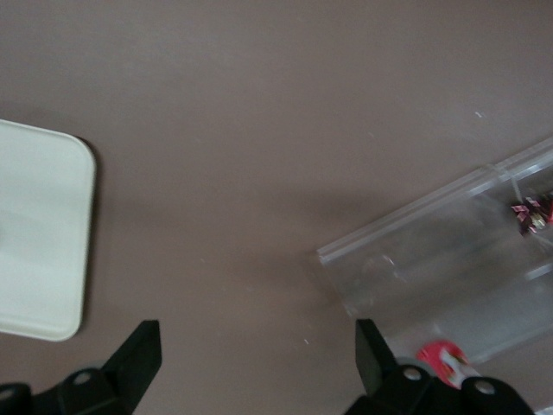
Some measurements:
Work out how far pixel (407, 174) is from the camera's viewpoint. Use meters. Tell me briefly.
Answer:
In this image, the depth of pixel (407, 174) is roughly 0.390 meters.
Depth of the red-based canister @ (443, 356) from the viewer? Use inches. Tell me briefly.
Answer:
Along the camera's viewing axis, the red-based canister @ (443, 356) is 12.7 inches out.
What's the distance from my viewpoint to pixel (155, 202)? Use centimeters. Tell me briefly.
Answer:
The camera is separated from pixel (155, 202) by 39.5 centimeters.
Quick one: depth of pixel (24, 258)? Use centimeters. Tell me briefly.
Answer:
From where the picture was taken, pixel (24, 258) is about 40.8 centimeters away.
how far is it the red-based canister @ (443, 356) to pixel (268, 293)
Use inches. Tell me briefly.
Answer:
The 3D distance between the red-based canister @ (443, 356) and pixel (268, 293) comes to 8.1 inches.
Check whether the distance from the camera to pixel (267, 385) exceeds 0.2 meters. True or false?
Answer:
True
